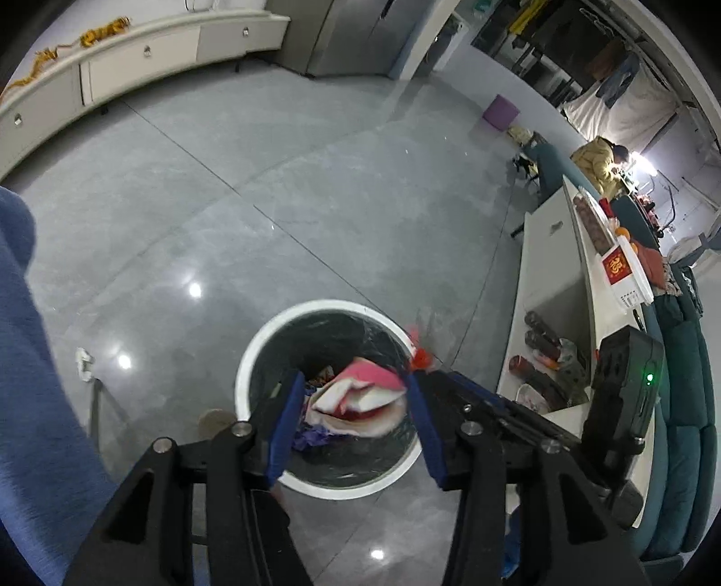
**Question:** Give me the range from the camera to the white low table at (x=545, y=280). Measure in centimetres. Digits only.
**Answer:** 66.9

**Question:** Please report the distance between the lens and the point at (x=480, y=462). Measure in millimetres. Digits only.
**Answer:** 61

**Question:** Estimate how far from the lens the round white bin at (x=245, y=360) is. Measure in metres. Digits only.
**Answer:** 0.285

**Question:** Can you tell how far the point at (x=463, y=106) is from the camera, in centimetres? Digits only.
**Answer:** 221.2

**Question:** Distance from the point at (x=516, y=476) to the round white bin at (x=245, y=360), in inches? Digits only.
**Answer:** 11.1

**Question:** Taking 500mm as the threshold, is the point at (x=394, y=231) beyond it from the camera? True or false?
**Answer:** true

